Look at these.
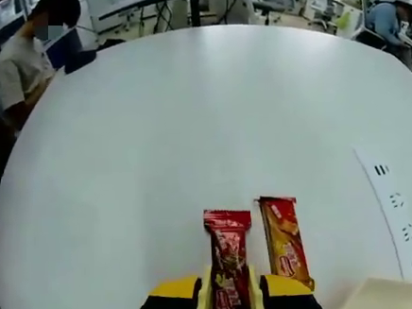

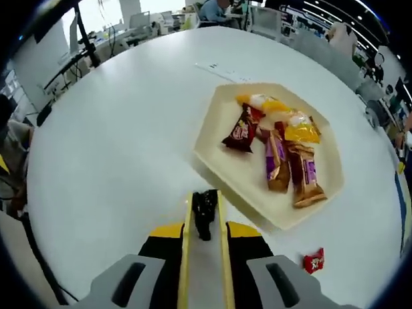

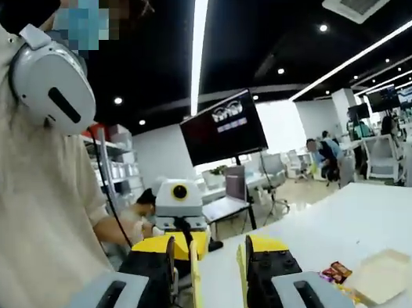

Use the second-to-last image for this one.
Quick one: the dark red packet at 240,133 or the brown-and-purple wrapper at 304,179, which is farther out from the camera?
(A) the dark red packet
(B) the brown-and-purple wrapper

(A) the dark red packet

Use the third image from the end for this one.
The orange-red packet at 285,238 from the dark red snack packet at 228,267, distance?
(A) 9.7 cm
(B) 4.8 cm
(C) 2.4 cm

(B) 4.8 cm

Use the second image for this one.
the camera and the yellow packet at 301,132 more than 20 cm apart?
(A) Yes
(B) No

(B) No

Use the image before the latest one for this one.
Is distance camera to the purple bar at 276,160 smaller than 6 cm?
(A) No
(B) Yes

(A) No

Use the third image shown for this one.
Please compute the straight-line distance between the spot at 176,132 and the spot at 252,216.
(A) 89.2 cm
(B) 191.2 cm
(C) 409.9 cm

(C) 409.9 cm

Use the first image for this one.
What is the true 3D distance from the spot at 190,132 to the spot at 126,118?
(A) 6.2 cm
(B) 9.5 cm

(B) 9.5 cm

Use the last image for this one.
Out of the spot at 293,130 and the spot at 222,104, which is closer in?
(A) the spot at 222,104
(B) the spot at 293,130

(A) the spot at 222,104

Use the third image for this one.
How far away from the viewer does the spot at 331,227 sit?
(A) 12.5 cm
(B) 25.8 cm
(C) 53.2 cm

(C) 53.2 cm

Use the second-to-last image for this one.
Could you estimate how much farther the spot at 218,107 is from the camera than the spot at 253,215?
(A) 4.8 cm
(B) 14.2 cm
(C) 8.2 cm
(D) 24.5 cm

(A) 4.8 cm

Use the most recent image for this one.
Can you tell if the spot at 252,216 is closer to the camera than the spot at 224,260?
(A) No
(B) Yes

(A) No

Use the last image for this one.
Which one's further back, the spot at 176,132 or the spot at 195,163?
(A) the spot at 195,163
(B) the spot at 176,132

(B) the spot at 176,132

